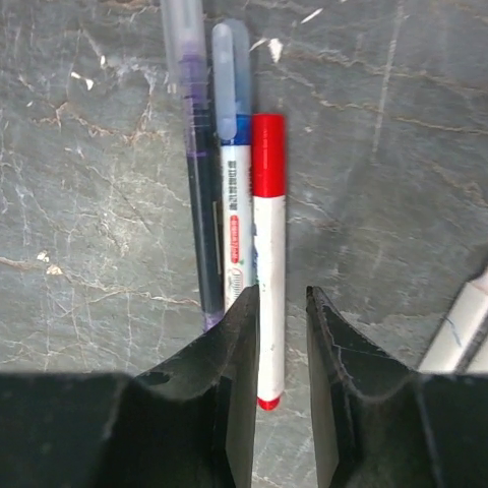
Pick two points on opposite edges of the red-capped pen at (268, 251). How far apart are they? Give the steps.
Actual size ≈ 12.4 cm
Edges: (268, 113), (268, 410)
Apparent size = 410 - 113 = 297 px
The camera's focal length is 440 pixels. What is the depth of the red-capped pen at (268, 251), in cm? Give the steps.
Depth = focal length · actual size / apparent size = 440 · 12.4 / 297 = 18.4 cm
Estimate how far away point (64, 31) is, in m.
0.163
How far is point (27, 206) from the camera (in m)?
0.180
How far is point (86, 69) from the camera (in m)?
0.166
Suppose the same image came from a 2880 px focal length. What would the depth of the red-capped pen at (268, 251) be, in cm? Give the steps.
Depth = focal length · actual size / apparent size = 2880 · 12.4 / 297 = 120.2 cm
